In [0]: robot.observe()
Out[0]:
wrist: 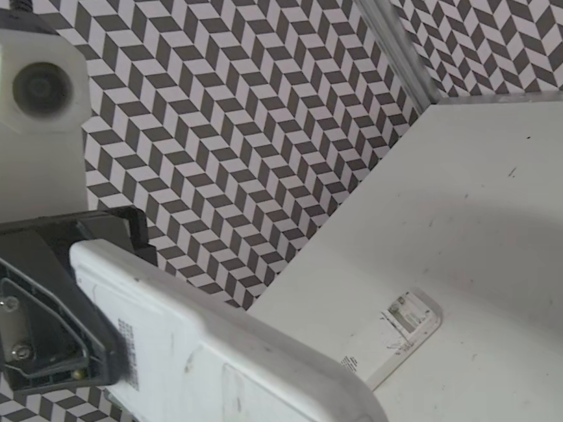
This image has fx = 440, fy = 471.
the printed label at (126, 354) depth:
147 millimeters
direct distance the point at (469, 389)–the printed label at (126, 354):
264 millimeters
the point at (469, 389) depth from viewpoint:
308 millimeters
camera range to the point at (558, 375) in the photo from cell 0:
272 millimeters
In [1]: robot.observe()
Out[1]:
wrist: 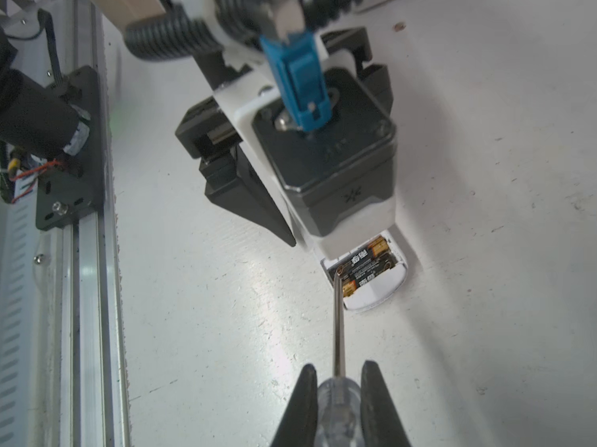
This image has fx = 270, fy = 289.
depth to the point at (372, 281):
176 millimeters
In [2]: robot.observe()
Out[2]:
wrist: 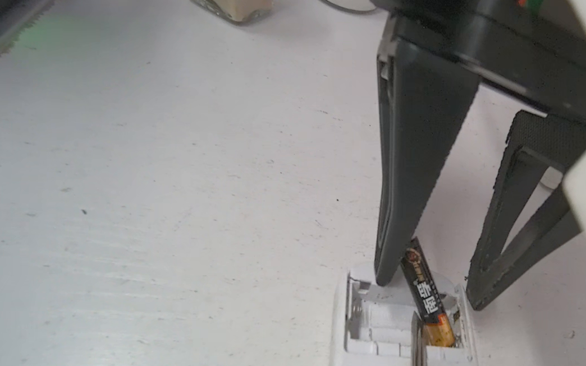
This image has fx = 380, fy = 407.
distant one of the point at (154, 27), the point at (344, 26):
The point at (344, 26)
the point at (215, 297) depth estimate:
158 millimeters
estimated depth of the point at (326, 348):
143 millimeters
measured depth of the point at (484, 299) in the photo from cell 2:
134 millimeters
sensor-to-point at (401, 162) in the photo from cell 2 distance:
106 millimeters
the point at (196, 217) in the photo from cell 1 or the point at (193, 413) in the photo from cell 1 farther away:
The point at (196, 217) in the photo from cell 1
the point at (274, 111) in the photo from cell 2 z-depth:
246 millimeters
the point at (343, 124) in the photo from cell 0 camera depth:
710 millimeters
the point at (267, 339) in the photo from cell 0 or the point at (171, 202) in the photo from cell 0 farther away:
The point at (171, 202) in the photo from cell 0
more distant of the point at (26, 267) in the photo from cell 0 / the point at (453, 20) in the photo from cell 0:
The point at (453, 20) in the photo from cell 0
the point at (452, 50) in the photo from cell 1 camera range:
231 millimeters
